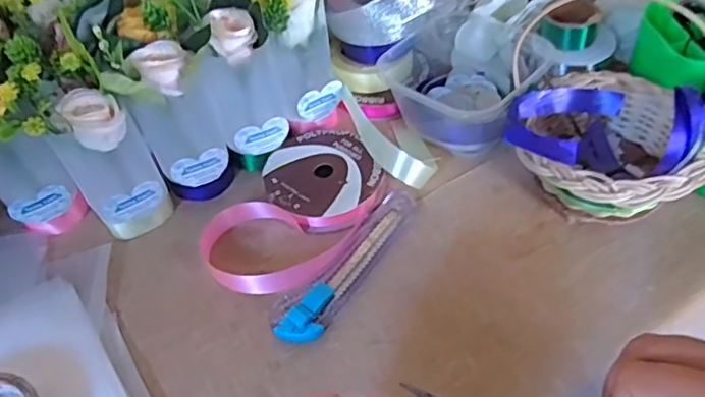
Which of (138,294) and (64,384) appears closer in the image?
(64,384)

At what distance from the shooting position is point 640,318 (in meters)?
0.380

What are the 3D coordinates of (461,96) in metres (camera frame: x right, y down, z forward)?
(0.091, -0.086, 0.509)

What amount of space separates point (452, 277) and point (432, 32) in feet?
0.829

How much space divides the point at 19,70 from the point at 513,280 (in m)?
0.348

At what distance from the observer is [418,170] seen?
1.488ft

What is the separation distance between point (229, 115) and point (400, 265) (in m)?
0.180

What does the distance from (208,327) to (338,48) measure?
26.7cm

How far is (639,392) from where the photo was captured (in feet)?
0.714

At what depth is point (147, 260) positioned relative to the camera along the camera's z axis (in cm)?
46.2

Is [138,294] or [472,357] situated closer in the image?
[472,357]

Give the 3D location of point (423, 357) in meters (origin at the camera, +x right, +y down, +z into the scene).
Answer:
(0.044, 0.100, 0.378)

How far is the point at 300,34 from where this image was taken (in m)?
0.457

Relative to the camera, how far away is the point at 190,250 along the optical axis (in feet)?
1.506

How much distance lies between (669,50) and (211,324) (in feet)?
1.251

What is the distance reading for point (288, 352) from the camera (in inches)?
15.58

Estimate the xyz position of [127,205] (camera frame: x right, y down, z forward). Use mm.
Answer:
(-169, 5, 455)

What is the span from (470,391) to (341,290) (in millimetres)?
110

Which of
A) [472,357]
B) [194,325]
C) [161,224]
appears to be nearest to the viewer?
[472,357]

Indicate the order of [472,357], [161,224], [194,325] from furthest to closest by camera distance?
[161,224], [194,325], [472,357]

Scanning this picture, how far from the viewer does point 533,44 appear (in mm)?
506

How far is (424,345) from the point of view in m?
0.384

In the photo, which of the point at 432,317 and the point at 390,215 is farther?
the point at 390,215
